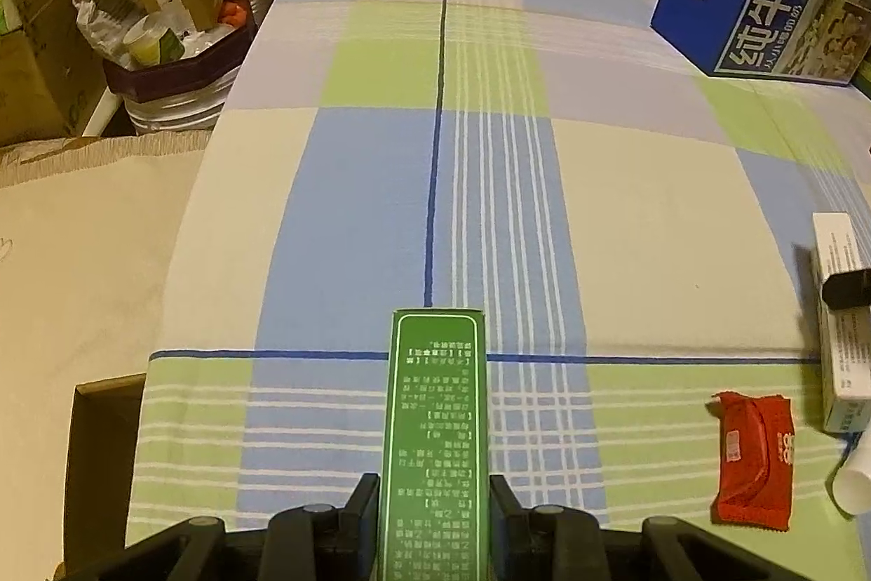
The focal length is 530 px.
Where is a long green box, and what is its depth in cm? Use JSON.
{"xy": [434, 457], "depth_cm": 13.8}
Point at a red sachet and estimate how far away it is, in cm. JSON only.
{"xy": [757, 431], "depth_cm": 19.5}
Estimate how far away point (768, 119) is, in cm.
34.8
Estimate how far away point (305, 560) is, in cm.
8.2
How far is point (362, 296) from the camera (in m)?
0.236
